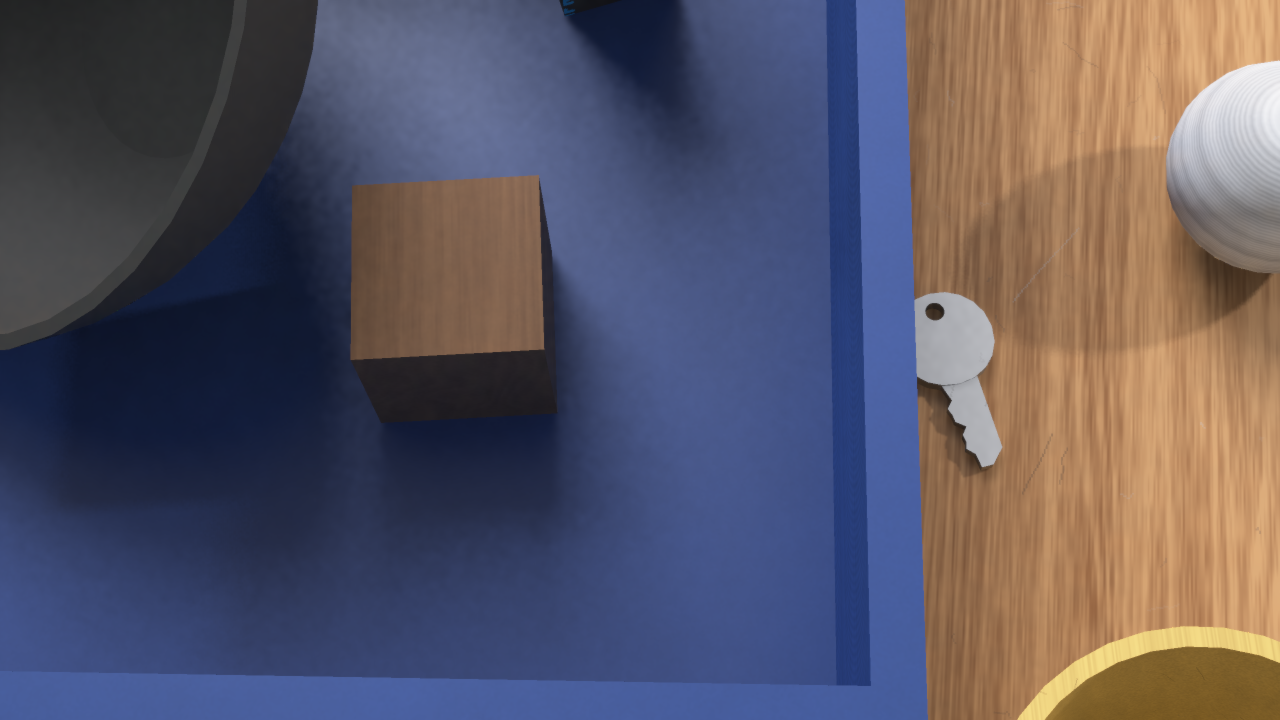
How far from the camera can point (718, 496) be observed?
376mm

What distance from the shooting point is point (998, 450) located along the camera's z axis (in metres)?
0.378

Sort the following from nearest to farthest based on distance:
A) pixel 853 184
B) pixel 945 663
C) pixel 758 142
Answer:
pixel 853 184, pixel 945 663, pixel 758 142

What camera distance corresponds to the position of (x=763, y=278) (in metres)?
0.393

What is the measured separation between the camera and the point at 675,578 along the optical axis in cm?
37.0

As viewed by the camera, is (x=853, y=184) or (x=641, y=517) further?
(x=641, y=517)

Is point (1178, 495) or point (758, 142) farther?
point (758, 142)

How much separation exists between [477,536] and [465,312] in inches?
1.95

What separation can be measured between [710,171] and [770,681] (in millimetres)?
111

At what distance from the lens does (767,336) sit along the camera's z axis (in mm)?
388

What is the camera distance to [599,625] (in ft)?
1.205

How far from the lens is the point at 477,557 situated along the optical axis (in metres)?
0.373

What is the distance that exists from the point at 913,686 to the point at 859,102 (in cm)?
10.2

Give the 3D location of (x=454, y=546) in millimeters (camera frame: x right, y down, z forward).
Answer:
(-37, 37, 374)

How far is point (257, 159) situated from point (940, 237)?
0.481 feet

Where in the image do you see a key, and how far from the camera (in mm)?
[958, 367], 384 mm

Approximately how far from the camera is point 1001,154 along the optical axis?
0.405m

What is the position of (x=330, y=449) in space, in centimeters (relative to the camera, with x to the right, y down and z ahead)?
(-6.3, 1.8, 38.2)
